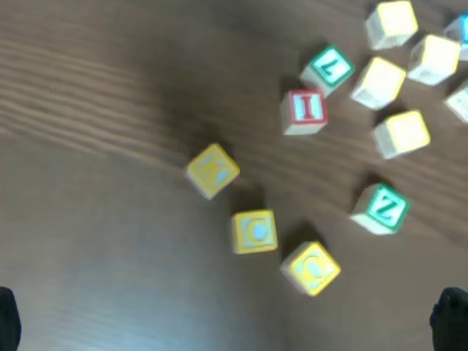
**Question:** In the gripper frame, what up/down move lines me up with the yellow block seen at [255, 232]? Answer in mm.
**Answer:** 121 millimeters down.

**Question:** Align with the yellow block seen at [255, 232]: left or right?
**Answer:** Right.

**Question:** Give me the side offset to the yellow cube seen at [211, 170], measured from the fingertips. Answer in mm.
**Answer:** 8 millimeters left.

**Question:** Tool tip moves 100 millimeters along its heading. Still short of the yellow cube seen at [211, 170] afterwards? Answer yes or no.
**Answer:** Yes.

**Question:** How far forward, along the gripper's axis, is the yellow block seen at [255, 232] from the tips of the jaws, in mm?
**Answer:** 201 millimeters.

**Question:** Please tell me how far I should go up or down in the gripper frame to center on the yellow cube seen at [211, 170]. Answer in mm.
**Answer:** 81 millimeters down.

